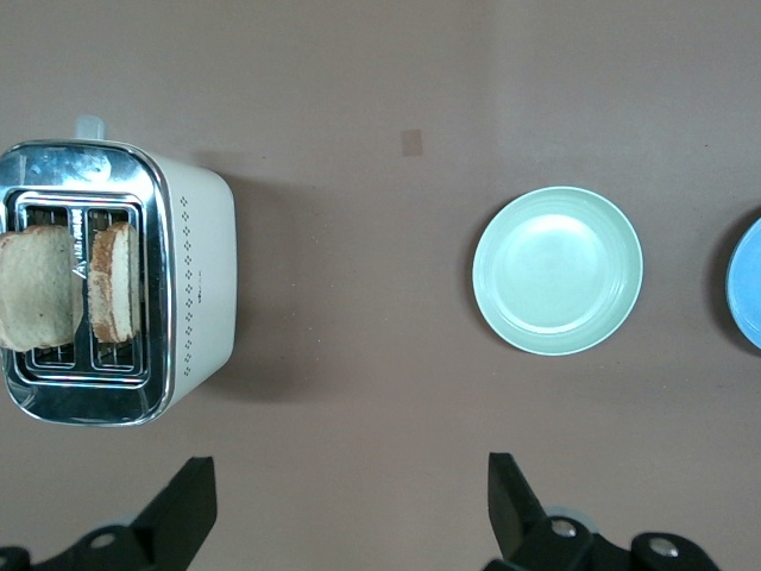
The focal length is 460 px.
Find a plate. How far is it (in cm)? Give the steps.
Pixel: (559, 255)
Edge pixels: (473, 271), (642, 271)
Size in pixels = 642 − 473 = 169 px
True size ≈ 19.9 cm
Distance from the camera = focal length × true size / size in pixels = 460 × 19.9 / 169 = 54.2 cm
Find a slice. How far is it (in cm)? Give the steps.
Pixel: (114, 262)
Edge pixels: (112, 225), (115, 342)
Size in pixels = √((115 − 112)² + (342 − 225)²) = 117 px
True size ≈ 9.4 cm
Distance from the camera = focal length × true size / size in pixels = 460 × 9.4 / 117 = 37.0 cm
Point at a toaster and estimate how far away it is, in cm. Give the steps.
Pixel: (83, 184)
Edge pixels: (118, 143), (118, 425)
Size in pixels = 425 − 143 = 282 px
True size ≈ 24.2 cm
Distance from the camera = focal length × true size / size in pixels = 460 × 24.2 / 282 = 39.5 cm
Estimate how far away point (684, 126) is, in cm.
53.6
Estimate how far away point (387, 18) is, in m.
0.527
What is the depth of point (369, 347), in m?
0.576
